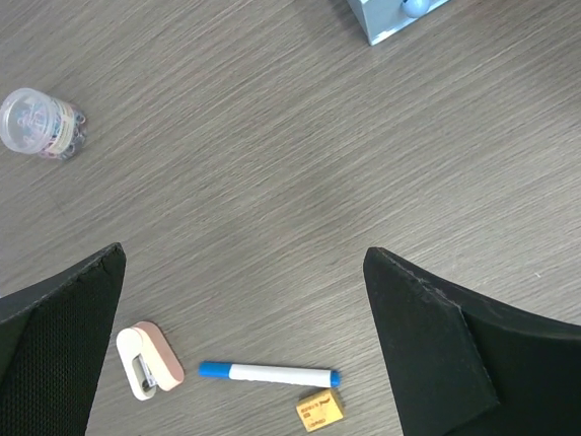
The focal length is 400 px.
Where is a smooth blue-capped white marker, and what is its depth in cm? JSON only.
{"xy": [324, 378], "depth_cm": 31.8}
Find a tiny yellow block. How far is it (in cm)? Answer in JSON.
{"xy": [320, 409], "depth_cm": 31.5}
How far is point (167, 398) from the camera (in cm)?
36.8
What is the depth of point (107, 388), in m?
0.386
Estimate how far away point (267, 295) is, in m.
0.344
